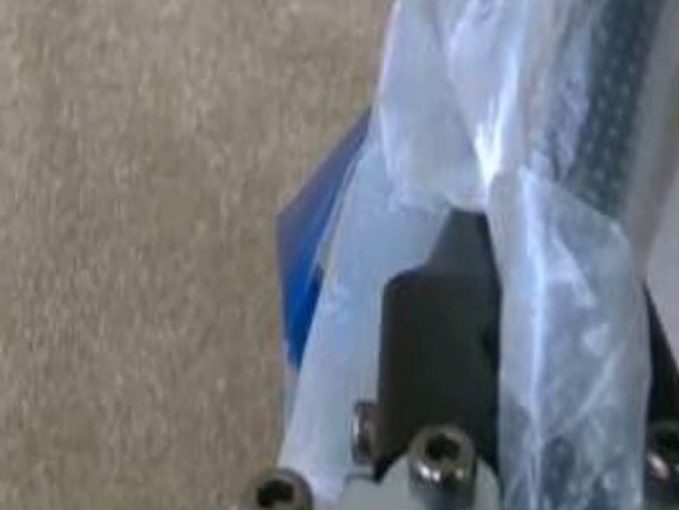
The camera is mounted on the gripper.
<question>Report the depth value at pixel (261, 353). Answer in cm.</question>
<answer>about 44.1 cm</answer>
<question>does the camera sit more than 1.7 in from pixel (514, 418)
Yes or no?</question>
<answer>yes</answer>
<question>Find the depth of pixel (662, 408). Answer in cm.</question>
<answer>about 10.1 cm</answer>
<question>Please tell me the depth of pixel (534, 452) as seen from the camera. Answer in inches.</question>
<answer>about 3.5 in</answer>
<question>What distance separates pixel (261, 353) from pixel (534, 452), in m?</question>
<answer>about 0.357 m</answer>
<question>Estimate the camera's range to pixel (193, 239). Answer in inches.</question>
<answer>about 17.9 in</answer>
